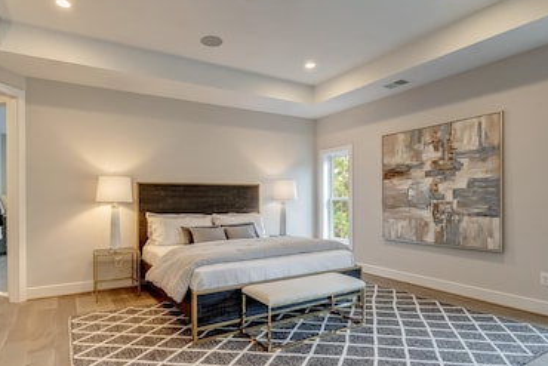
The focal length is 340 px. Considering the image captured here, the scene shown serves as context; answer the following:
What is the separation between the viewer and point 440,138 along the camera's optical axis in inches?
173

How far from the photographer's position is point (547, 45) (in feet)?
11.9

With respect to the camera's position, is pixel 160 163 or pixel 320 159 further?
pixel 320 159

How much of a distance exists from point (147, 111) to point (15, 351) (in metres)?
3.14

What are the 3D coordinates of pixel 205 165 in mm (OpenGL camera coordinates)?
(-1057, 238, -5013)

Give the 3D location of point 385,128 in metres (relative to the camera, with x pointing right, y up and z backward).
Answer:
(1.54, 0.75, -5.08)

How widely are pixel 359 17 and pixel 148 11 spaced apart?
1.94m

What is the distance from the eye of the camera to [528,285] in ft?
11.9

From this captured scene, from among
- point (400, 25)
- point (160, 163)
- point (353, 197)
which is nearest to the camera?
point (400, 25)

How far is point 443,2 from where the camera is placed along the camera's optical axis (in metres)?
3.23

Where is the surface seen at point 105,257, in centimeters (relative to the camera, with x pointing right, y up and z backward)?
(-216, -96, -411)

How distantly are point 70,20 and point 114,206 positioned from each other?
2036mm

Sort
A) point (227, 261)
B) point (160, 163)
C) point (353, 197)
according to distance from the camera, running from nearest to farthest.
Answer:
1. point (227, 261)
2. point (160, 163)
3. point (353, 197)

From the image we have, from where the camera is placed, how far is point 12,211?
362 cm

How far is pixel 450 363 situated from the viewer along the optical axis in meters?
2.42

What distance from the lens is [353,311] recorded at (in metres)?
3.38

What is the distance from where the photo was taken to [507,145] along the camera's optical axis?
152 inches

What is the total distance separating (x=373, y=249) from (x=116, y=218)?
143 inches

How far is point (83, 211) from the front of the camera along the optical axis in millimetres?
4084

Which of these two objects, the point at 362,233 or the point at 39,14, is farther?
the point at 362,233

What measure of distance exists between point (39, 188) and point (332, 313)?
3578mm

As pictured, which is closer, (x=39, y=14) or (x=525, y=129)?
(x=39, y=14)

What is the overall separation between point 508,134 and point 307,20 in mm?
2422
